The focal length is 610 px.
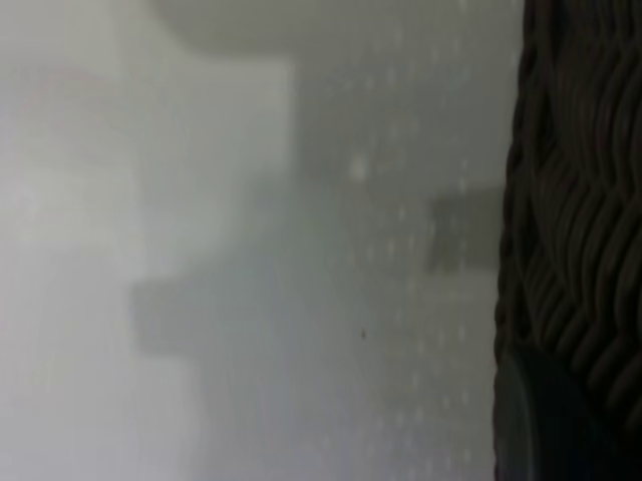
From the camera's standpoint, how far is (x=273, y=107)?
163mm

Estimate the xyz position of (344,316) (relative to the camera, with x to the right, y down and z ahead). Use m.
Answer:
(0.005, 0.020, 0.181)

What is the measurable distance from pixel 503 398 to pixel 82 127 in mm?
123

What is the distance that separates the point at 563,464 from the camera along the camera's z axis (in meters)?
0.083

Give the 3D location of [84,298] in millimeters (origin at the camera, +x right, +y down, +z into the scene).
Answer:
(-69, 14, 177)

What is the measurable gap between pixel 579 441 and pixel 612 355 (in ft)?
0.118

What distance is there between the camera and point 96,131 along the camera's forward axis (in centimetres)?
16.3

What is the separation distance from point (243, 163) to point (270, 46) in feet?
0.103

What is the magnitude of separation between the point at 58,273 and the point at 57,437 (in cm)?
5.3

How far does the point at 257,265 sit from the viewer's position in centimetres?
17.6

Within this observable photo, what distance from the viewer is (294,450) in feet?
0.636

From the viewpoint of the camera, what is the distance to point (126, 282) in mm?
176

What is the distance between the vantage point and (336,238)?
6.86 inches

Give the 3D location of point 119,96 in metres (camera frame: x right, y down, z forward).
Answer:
(-0.054, -0.039, 0.161)

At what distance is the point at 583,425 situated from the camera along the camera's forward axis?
9.3 centimetres

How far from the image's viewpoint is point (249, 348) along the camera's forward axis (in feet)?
0.601

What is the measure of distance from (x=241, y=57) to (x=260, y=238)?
4.9 centimetres

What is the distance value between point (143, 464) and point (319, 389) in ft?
0.197
